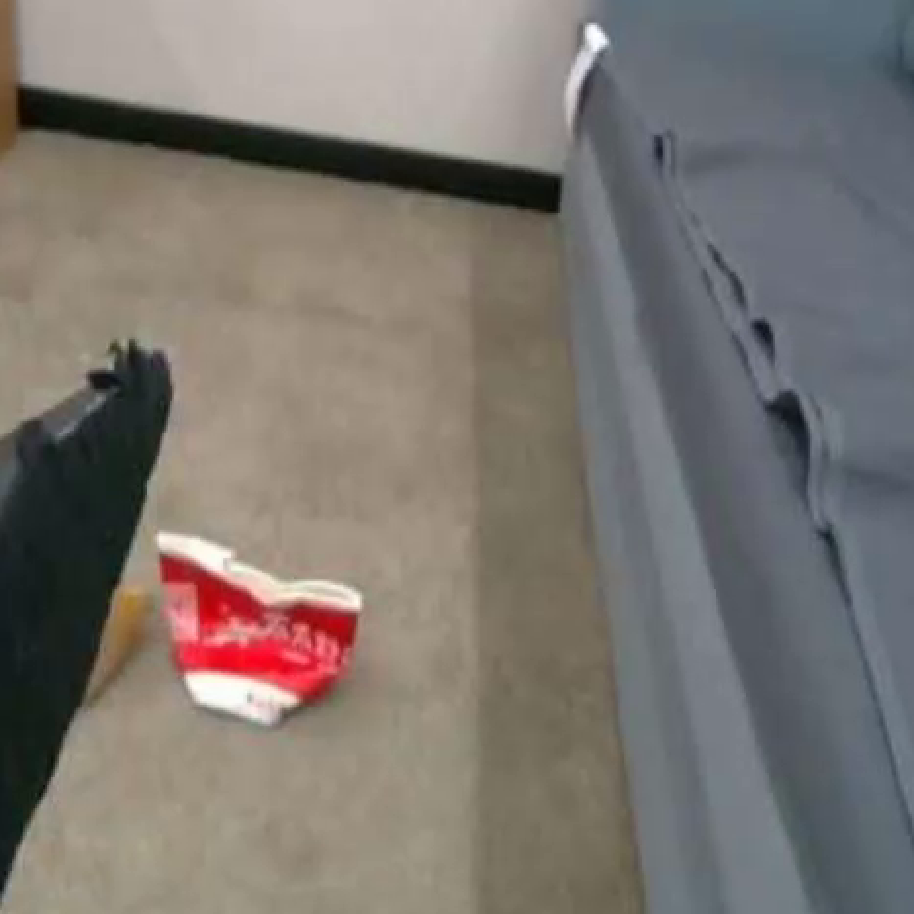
Next: overall length of the crushed red-and-white carton. 15.1 cm
